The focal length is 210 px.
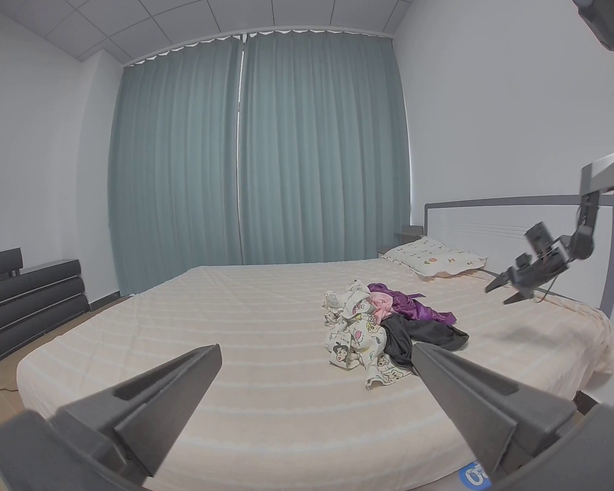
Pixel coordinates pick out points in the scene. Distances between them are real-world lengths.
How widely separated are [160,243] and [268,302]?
176.2cm

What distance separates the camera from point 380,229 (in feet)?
6.55

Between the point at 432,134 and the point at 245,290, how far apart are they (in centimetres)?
183.1

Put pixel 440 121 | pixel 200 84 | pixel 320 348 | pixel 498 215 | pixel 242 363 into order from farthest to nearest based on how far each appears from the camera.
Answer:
1. pixel 200 84
2. pixel 440 121
3. pixel 498 215
4. pixel 320 348
5. pixel 242 363

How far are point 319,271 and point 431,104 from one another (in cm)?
166.3

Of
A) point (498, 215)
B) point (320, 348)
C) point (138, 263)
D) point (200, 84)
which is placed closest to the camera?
point (320, 348)

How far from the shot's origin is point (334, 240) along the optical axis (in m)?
1.96

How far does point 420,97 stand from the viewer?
1478 mm

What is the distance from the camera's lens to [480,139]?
936 millimetres

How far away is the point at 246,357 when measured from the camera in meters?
0.50

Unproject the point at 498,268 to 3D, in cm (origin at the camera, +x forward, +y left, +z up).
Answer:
(87.4, -105.7, -12.9)

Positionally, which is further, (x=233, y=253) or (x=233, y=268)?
(x=233, y=253)

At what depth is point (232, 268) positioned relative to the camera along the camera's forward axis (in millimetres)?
1555

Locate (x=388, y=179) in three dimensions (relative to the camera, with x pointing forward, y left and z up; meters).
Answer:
(1.910, -0.803, 0.654)

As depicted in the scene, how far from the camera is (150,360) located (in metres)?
0.44

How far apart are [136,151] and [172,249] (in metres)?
1.19

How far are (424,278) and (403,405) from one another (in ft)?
2.87

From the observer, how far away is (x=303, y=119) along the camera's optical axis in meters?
1.79

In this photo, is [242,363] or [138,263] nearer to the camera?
[242,363]

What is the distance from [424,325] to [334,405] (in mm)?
360

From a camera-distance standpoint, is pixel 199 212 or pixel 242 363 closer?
pixel 242 363

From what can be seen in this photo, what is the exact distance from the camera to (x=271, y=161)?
184.2 centimetres

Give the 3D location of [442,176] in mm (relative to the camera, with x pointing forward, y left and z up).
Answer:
(1383, -1052, 546)
